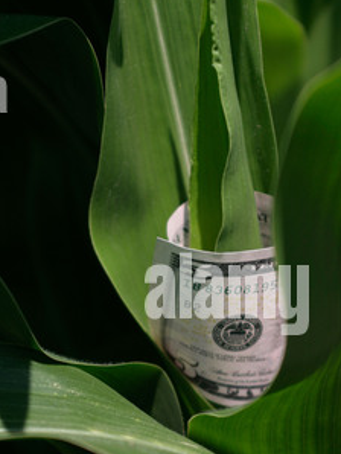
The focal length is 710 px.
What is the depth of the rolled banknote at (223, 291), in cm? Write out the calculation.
Endpoints: (186, 202), (203, 397)
True span ≈ 10.6 cm
Span in the image = √((203 − 186)² + (397 − 202)²) = 196 px
Depth = focal length × true span / span in the image = 710 × 10.6 / 196 = 38.4 cm
